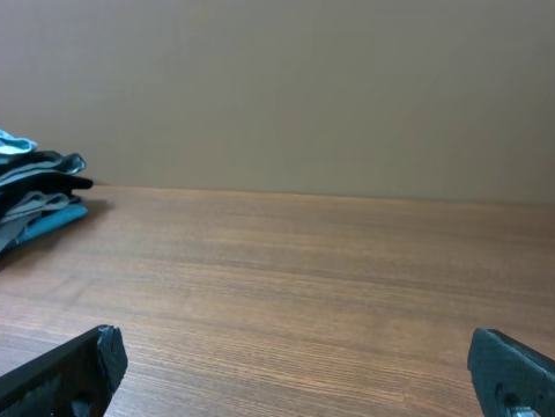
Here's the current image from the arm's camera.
I want to know how far the surface at column 209, row 152 is from the camera. I need it in cm. Format: JSON -> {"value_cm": 66.9}
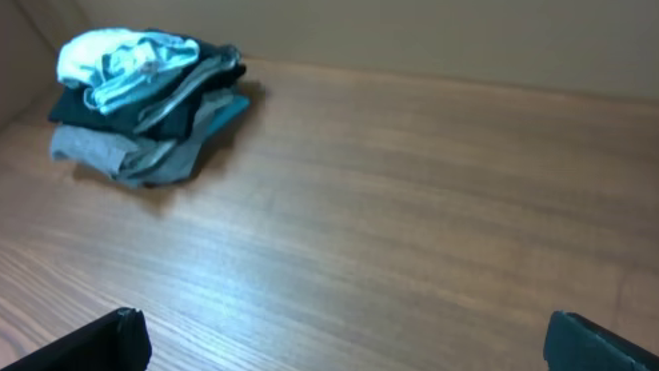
I want to know how far the surface at column 30, row 88 is from the camera. I need it in cm. Format: JSON -> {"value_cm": 93.4}
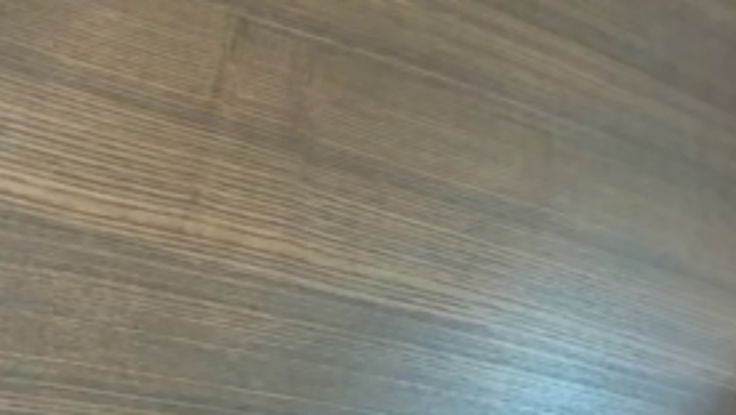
I want to know how far the surface at column 609, row 203 is from the camera. I need it in cm. Format: JSON -> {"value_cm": 44.2}
